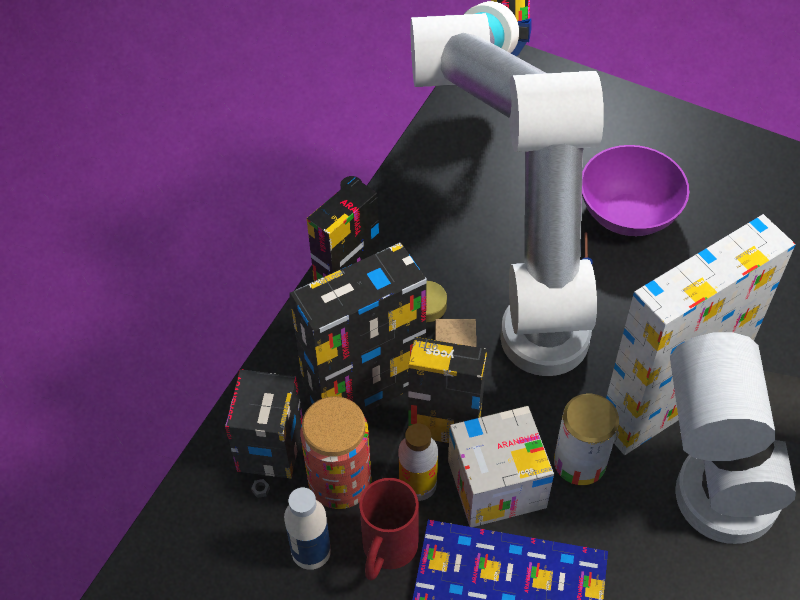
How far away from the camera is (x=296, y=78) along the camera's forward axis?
2815 mm

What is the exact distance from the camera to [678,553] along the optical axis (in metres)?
1.463

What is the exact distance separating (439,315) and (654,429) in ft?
1.065

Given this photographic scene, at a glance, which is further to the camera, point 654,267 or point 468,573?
point 654,267

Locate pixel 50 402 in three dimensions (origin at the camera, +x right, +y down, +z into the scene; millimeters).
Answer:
(-672, 197, 2337)

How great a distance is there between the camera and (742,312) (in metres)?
1.405

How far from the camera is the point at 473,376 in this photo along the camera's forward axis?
140.1 centimetres

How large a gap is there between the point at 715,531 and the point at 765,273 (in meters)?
0.322

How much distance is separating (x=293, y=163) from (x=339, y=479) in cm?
135.5

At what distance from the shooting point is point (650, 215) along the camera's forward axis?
174.8 cm

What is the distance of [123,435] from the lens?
7.530 feet

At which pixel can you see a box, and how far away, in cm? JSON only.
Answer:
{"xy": [344, 229], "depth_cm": 154.4}

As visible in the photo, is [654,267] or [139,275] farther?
[139,275]

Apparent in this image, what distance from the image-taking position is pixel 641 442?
153.9cm

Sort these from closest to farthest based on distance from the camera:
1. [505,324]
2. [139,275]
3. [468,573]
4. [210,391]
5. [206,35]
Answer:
[468,573]
[505,324]
[210,391]
[139,275]
[206,35]

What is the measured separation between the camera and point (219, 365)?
2.380m

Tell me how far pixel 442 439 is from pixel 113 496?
35.89 inches

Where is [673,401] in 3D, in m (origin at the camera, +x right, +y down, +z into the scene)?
(0.336, 0.125, 1.495)
